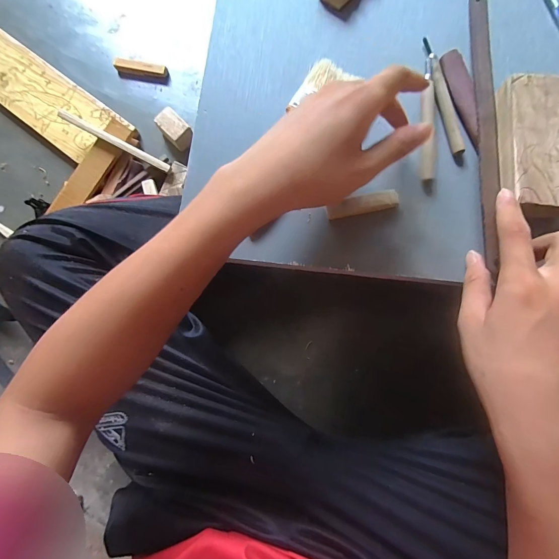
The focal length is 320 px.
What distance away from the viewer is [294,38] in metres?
0.35

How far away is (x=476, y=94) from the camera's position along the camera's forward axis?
315 millimetres

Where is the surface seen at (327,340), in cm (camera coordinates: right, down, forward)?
(7.7, 9.8, 52.1)

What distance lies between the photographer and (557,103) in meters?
0.28

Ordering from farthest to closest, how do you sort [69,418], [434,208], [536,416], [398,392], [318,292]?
[318,292] → [398,392] → [434,208] → [69,418] → [536,416]

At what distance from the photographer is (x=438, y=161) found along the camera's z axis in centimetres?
31.5

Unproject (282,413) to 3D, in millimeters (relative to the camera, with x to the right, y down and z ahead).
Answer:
(3, 158, 380)

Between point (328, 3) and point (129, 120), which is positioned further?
point (129, 120)

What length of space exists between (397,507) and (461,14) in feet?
1.69

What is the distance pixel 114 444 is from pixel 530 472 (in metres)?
0.40

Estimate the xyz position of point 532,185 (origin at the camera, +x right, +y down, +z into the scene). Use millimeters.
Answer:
(212, -79, 271)

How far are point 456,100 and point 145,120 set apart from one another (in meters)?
0.54

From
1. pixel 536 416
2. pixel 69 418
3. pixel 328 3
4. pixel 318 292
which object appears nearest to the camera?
pixel 536 416

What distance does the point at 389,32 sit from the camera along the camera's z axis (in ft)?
1.15

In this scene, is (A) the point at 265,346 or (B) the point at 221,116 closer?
(B) the point at 221,116

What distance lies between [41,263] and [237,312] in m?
0.27

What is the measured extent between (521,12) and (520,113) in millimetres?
157

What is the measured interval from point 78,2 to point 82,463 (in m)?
0.89

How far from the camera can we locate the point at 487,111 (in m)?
0.31

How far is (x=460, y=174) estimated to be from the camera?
310 mm

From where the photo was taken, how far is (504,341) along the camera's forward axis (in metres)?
0.22

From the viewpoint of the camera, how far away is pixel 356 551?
1.042ft
